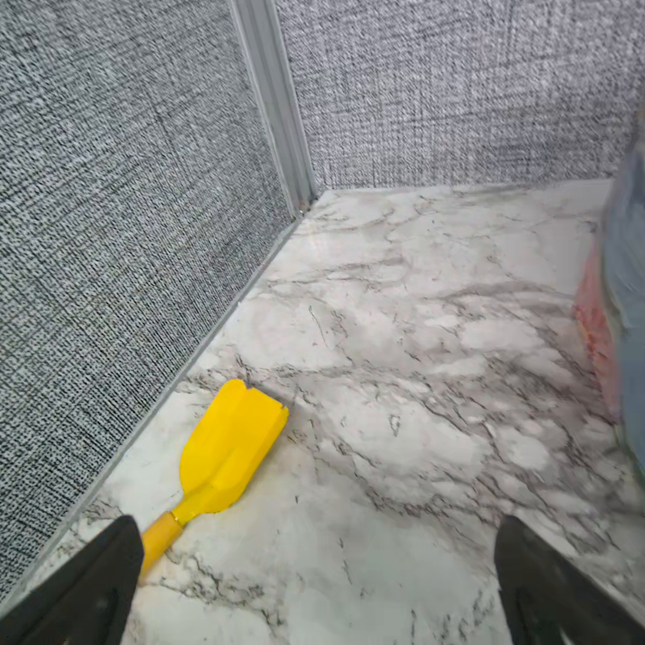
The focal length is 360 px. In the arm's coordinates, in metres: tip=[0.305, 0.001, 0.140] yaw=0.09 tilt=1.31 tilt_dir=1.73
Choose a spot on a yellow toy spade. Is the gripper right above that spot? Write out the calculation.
Yellow toy spade: at (241, 423)
Going straight down, the gripper lands at: (370, 644)
Error right in the image ~ -0.078 m
Error up in the image ~ 0.121 m
Image right, in the arm's axes = (cos(yaw), sin(yaw)) = (cos(0.09), sin(0.09)) = (0.996, 0.090)
Image up, in the arm's axes = (-sin(yaw), cos(yaw)) = (-0.090, 0.996)
Move = error right * image right + error up * image up = -0.078 * (0.996, 0.090) + 0.121 * (-0.090, 0.996) = (-0.089, 0.113) m
Target = tip + move = (0.305, 0.001) + (-0.089, 0.113) = (0.216, 0.114) m
Length of the move = sqrt((-0.089)**2 + 0.113**2) = 0.144 m
Lined up (within 0.02 m)? 0.144 >= 0.02, so no
